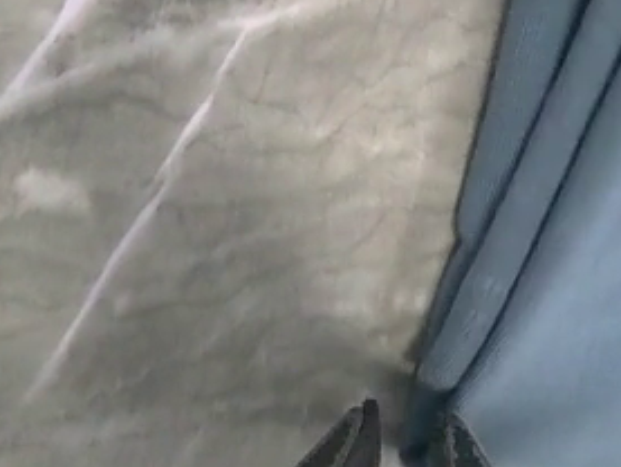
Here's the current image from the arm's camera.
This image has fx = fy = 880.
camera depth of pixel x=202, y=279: 0.13 metres
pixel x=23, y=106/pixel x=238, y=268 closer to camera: pixel x=23, y=106
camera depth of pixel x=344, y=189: 0.13 metres
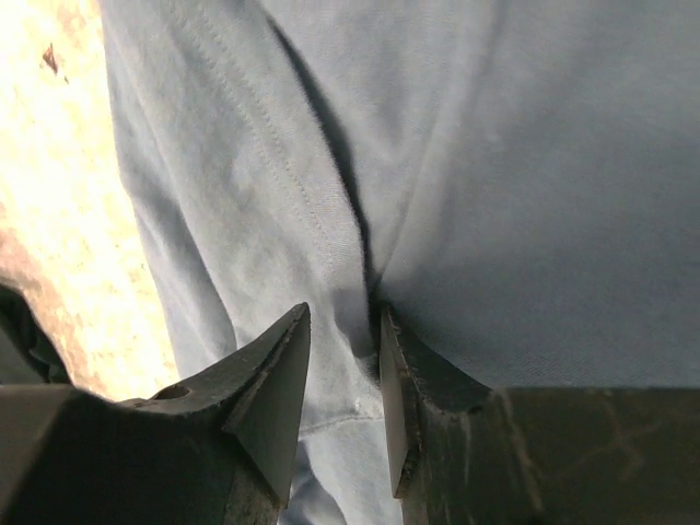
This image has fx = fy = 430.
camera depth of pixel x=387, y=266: 0.13 metres
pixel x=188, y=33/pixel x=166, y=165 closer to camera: pixel x=188, y=33
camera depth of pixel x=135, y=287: 0.26 metres
